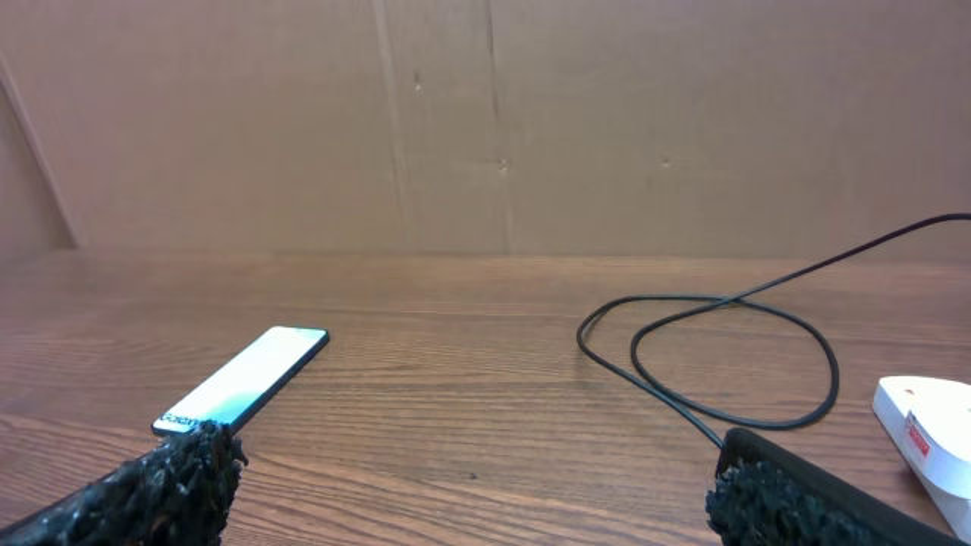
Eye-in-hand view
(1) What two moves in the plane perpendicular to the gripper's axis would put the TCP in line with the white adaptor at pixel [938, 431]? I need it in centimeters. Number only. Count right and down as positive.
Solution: (23.8, 11.1)
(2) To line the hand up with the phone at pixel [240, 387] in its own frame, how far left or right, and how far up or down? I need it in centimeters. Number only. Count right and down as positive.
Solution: (-21.5, 20.3)
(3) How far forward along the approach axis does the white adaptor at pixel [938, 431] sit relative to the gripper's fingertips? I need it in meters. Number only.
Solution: 0.127
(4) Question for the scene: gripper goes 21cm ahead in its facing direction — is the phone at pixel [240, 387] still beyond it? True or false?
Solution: true
